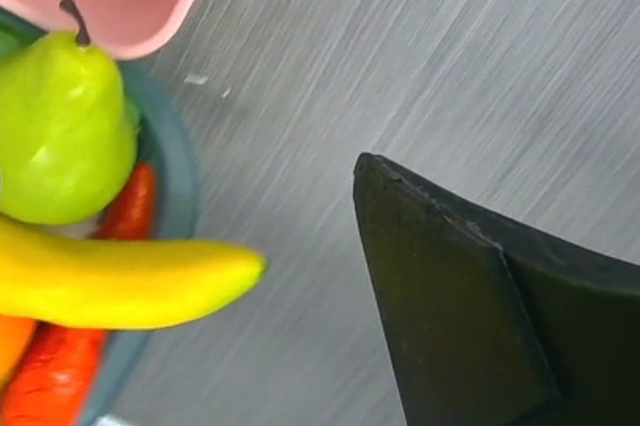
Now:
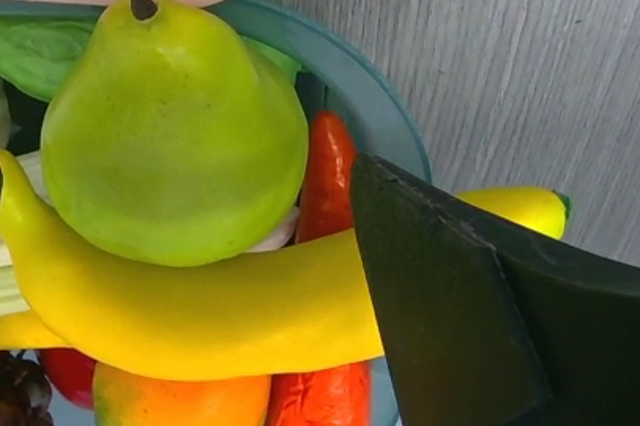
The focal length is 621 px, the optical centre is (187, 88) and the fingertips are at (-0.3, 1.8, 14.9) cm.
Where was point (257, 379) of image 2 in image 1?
[24, 327]
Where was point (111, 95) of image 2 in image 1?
[34, 83]
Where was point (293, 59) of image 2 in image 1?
[141, 121]
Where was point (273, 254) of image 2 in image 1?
[76, 240]
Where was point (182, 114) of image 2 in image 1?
[71, 115]
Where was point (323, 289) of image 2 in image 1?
[107, 270]
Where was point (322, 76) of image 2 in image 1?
[155, 140]
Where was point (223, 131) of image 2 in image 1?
[85, 143]
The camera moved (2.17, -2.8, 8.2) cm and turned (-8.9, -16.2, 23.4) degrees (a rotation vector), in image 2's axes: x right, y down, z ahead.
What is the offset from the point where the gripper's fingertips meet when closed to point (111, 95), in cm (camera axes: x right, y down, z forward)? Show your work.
Match in image 1: (34, 83)
Lens distortion: small
Corrected for the turn = (34, 83) rotated by (8.9, 16.2, -23.4) degrees = (199, 14)
Shift in x = 199 - 111 = 88 px
Pixels from centre = 199 - 187 = 12 px
Depth = (focal length · move right - pixels from centre · move ahead) / shift = (621 · 2.17 - 12 · 8.2) / 88 = (1347.57 - 98.4) / 88 = 1249.17 / 88 = 14.2 cm
Right of the camera = (x - centre x) · depth / focal length = (111 - 187) · 14.2 / 621 = -1.7 cm
Down from the camera = (y - centre y) · depth / focal length = (95 - 88) · 14.2 / 621 = 0.2 cm
From the fingertips = (right, down, depth) - fingertips = (-1.7, 0.2, 14.2) - (-0.3, 1.8, 14.9) = (-1.4, -1.6, -0.7) cm
Would the fingertips close on that exact spot? maybe
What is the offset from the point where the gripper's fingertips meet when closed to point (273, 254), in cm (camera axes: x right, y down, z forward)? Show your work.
Match in image 1: (76, 240)
Lens distortion: small
Corrected for the turn = (76, 240) rotated by (8.9, 16.2, -23.4) degrees = (298, 138)
Shift in y = 138 - 254 = -116 px
Pixels from centre = 138 - 88 = 50 px
Depth = (focal length · move down - pixels from centre · move ahead) / shift = (621 · (-2.8) - 50 · 8.2) / (-116) = (-1738.8 - 410) / (-116) = -2148.8 / (-116) = 18.5 cm
Right of the camera = (x - centre x) · depth / focal length = (273 - 187) · 18.5 / 621 = 2.6 cm
Down from the camera = (y - centre y) · depth / focal length = (254 - 88) · 18.5 / 621 = 4.9 cm
From the fingertips = (right, down, depth) - fingertips = (2.6, 4.9, 18.5) - (-0.3, 1.8, 14.9) = (2.9, 3.1, 3.6) cm
Would the fingertips close on that exact spot? no
